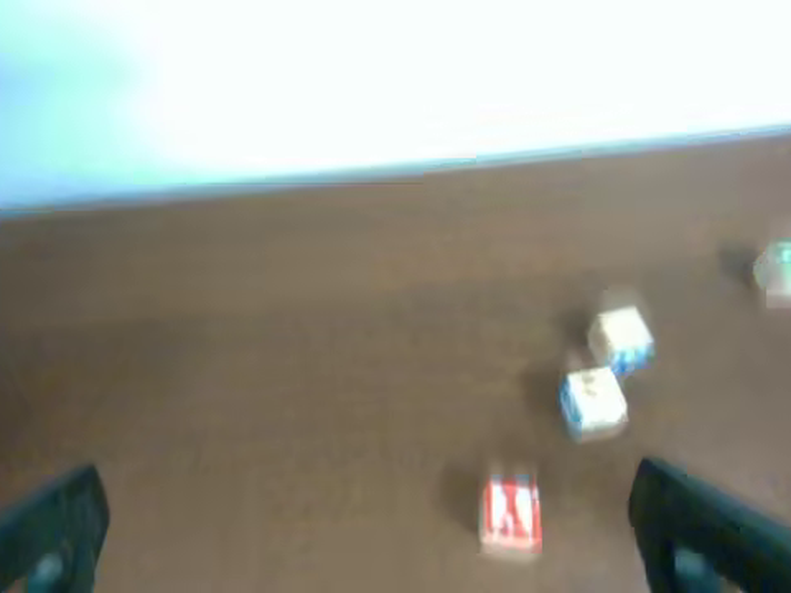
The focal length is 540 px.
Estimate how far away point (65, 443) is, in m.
0.382
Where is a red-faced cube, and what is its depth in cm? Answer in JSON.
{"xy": [511, 511], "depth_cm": 30.7}
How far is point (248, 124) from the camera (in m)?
0.484
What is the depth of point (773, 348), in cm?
38.7
